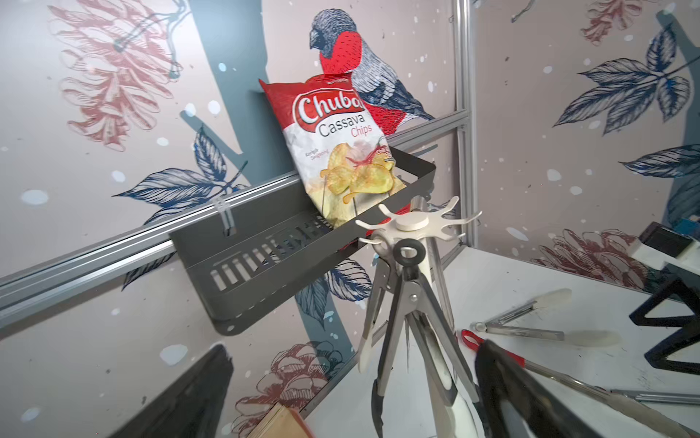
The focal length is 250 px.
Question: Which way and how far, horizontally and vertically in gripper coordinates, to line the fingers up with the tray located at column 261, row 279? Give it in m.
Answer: left: 0.087m, then down: 0.077m

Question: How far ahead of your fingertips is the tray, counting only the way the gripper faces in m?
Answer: 0.130m

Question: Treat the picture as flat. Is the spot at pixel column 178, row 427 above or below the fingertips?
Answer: below

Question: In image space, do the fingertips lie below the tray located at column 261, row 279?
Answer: yes

